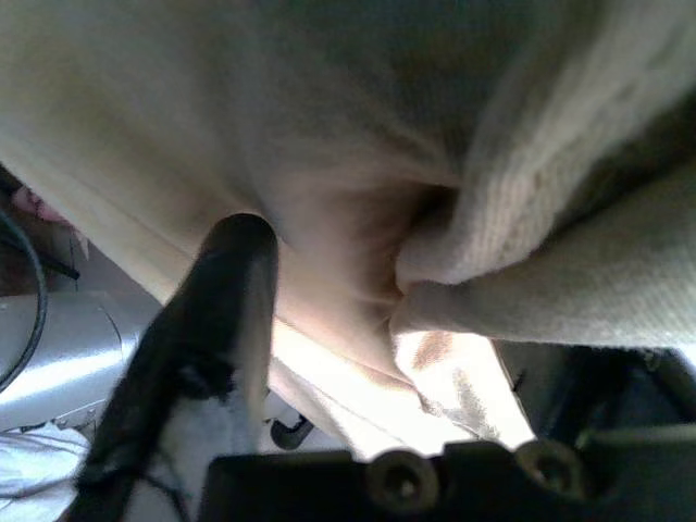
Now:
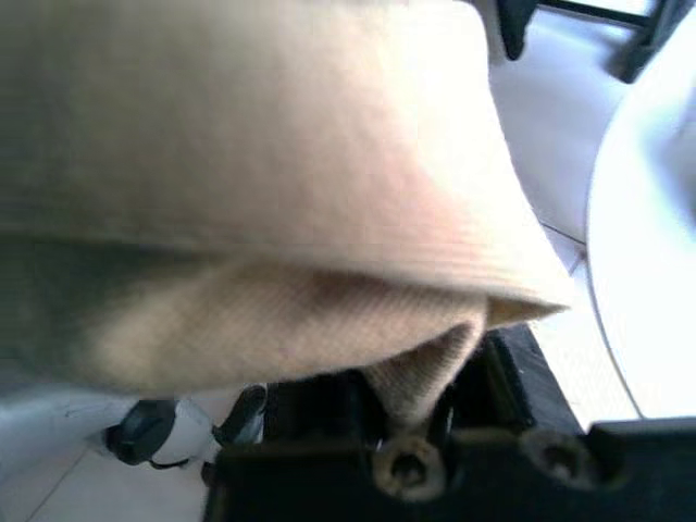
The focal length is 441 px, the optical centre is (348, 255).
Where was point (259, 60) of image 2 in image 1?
out of view
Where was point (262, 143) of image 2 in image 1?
out of view
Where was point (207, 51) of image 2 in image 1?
out of view
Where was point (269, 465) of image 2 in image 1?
on the gripper
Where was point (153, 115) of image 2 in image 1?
out of view
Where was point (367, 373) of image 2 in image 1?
moved
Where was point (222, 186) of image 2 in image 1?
out of view
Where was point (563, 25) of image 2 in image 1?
out of view
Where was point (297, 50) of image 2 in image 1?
out of view
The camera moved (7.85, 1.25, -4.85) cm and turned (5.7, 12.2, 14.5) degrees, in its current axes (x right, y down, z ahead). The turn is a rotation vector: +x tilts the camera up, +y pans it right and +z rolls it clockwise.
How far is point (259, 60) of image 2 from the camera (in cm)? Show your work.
Match in image 1: out of view, so can't triangulate
Depth by eye ≈ 7.4 cm
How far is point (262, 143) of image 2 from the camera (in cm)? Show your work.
Match in image 1: out of view, so can't triangulate
Depth by eye ≈ 7.3 cm
